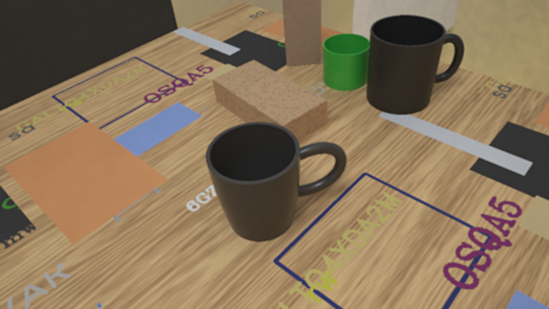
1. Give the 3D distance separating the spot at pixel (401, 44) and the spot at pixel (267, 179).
About 0.28 m
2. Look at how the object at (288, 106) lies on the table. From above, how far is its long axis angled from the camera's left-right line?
About 50 deg
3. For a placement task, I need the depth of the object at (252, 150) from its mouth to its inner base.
About 0.07 m
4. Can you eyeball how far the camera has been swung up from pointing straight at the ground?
About 49 deg
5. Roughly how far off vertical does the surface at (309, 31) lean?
About 0 deg
